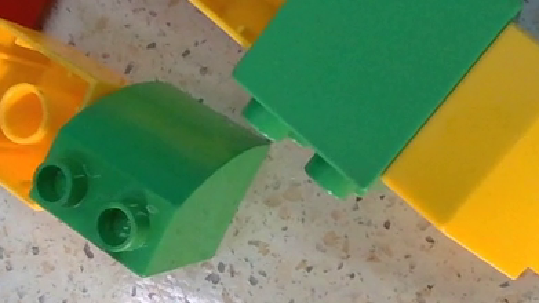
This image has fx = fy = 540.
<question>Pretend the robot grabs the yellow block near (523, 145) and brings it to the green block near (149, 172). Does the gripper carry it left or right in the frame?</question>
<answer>Left</answer>
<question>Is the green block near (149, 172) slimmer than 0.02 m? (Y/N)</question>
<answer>N</answer>
